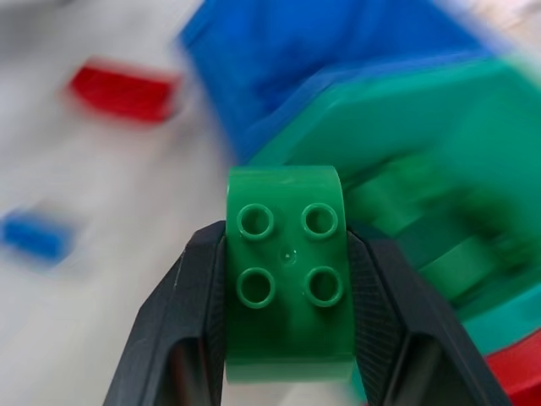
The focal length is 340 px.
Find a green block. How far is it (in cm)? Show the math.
Location: (287, 280)
Endpoints: (290, 166), (290, 381)
Size in pixels = 381 - 166 = 215 px
Physical size ~ 5.8 cm
Distance = focal length * physical size / size in pixels = 340 * 5.8 / 215 = 9.2 cm
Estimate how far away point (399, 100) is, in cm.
17.4
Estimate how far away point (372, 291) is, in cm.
6.8
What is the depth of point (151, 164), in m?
0.216
